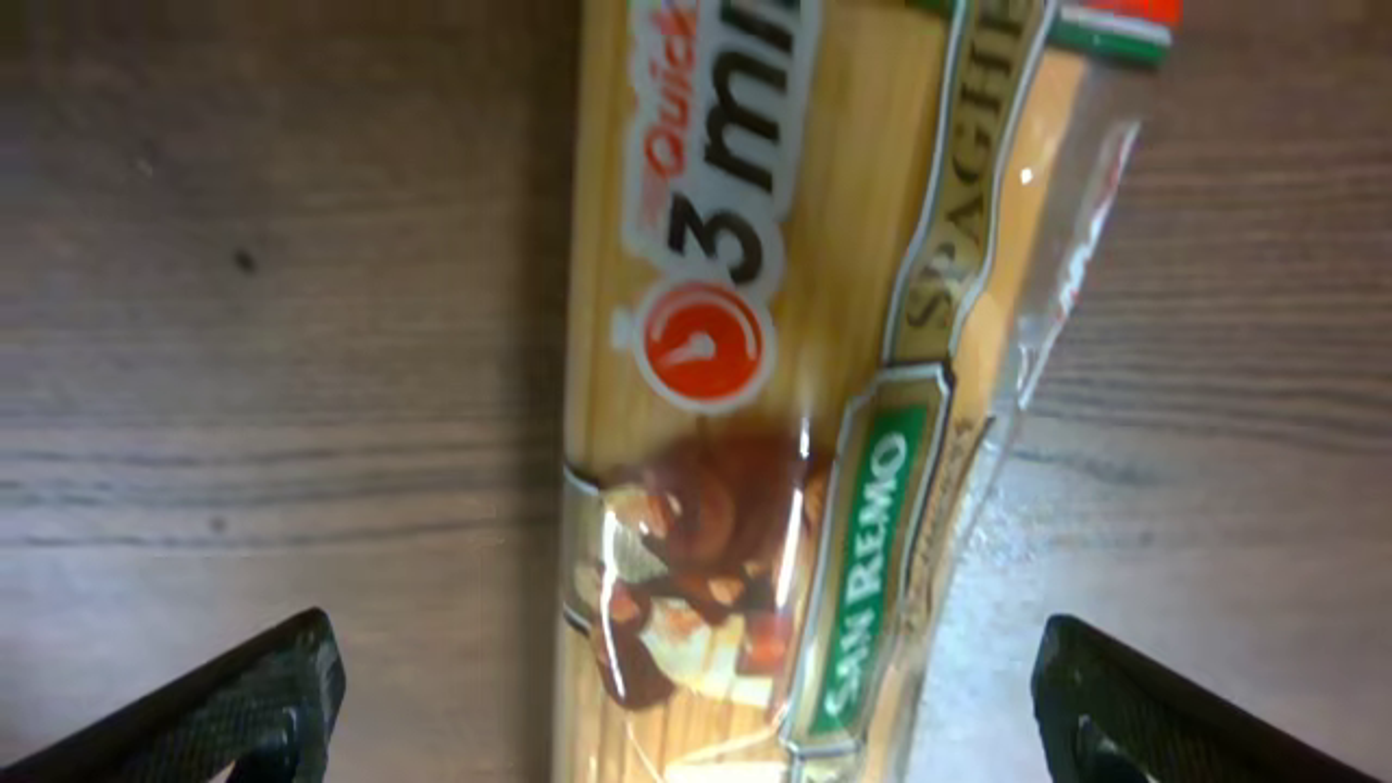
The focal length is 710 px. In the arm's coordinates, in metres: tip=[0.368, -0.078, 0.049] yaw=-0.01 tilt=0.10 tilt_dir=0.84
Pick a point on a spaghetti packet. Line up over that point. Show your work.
Spaghetti packet: at (853, 155)
Going straight down, the gripper lands at: (681, 562)
Gap right in the picture ≈ 0.022 m
Gap up in the picture ≈ 0.062 m
Picture right, in the arm's axes = (cos(yaw), sin(yaw)) = (cos(-0.01), sin(-0.01)) = (1.000, -0.010)
Picture up, in the arm's axes = (-sin(yaw), cos(yaw)) = (0.010, 1.000)
Move = gap right · picture right + gap up · picture up = 0.022 · (1.000, -0.010) + 0.062 · (0.010, 1.000) = (0.023, 0.062) m
New position = tip + move = (0.368, -0.078) + (0.023, 0.062) = (0.391, -0.016) m
Distance to move = √(0.023² + 0.062²) = 0.066 m
Lined up to begin with (within 0.02 m)? 0.066 ≥ 0.02, so no
